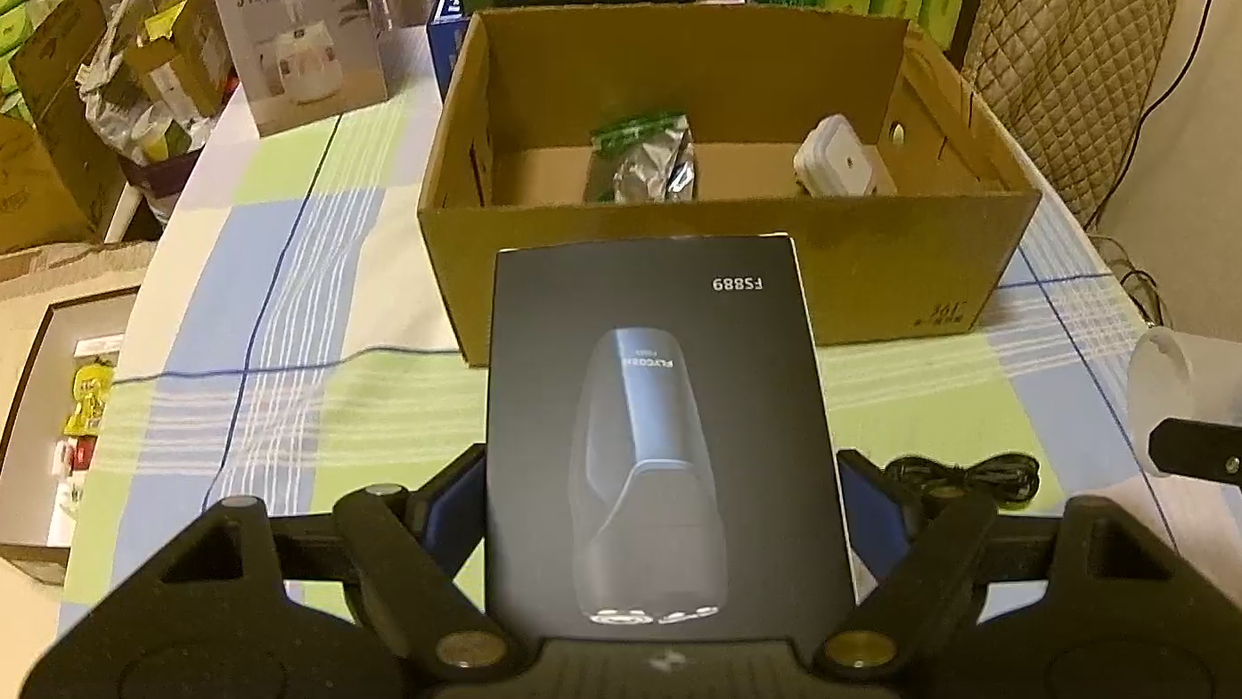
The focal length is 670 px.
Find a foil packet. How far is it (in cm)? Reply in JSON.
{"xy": [639, 156], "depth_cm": 46.3}
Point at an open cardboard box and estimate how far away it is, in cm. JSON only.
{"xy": [911, 261], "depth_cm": 35.9}
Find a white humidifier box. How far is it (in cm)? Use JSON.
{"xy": [296, 14], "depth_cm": 46.6}
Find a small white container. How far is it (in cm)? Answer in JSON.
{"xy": [840, 168], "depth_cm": 46.5}
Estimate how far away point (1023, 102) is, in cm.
80.6
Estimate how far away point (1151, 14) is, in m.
0.725
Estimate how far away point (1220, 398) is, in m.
0.175
